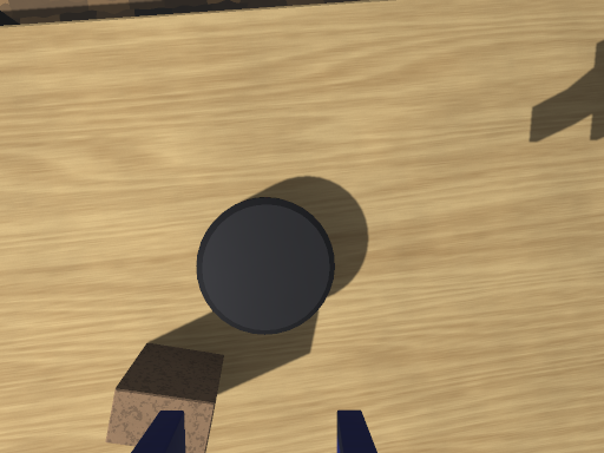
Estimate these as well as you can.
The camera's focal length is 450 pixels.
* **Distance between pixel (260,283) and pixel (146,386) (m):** 0.08 metres
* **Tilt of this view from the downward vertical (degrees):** 8°
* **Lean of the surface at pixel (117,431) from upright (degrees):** 90°
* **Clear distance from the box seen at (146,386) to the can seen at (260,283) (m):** 0.03 metres
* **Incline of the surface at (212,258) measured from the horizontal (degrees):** 0°
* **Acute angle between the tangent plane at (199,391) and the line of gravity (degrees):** 0°
